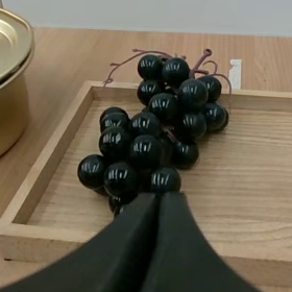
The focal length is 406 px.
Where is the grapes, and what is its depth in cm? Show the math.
Pixel: (151, 130)
Opposite edges: (130, 123), (161, 123)
Apparent size = 161 - 130 = 31 px
Actual size: about 1.9 cm
Distance = focal length * actual size / apparent size = 406 * 1.9 / 31 = 24.9 cm
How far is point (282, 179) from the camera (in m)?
0.280
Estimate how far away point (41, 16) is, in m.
0.485
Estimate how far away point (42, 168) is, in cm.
26.7
